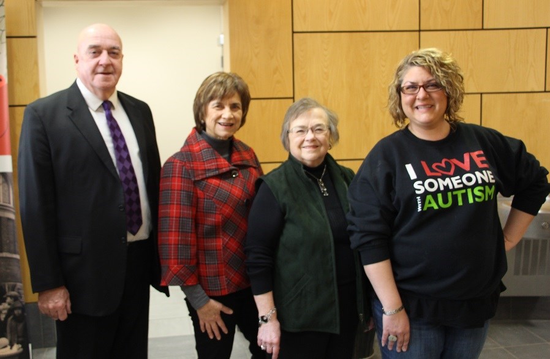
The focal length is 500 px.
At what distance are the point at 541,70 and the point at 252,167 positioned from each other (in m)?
2.75

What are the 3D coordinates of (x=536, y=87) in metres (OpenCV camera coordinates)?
(1.95, -0.69, 3.74)

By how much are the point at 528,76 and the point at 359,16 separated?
1340mm

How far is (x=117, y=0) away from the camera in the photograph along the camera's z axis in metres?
3.62

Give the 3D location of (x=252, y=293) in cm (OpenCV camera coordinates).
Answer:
(-10, 47, 208)

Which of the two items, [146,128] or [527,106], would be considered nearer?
[146,128]

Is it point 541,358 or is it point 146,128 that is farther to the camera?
point 541,358

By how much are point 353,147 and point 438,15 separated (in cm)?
114

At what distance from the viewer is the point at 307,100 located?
2.00 m

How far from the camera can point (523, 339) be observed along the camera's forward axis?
11.5 ft

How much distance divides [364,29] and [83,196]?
2.50 meters

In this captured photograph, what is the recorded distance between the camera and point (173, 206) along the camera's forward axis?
1897 mm

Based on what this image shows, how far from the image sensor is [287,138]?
2002 millimetres

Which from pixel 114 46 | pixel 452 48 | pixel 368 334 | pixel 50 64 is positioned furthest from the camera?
pixel 50 64

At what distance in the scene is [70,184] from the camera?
1851 millimetres

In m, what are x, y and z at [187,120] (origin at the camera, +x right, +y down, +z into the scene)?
(-0.98, -0.66, 5.62)

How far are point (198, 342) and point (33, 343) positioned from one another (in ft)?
6.60

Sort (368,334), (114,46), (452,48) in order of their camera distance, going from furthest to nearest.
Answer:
1. (452,48)
2. (368,334)
3. (114,46)

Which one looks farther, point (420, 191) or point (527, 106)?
point (527, 106)

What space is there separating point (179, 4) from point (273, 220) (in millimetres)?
2456

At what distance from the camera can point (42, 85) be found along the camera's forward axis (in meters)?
3.43

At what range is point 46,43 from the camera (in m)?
5.31

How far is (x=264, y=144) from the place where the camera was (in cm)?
359
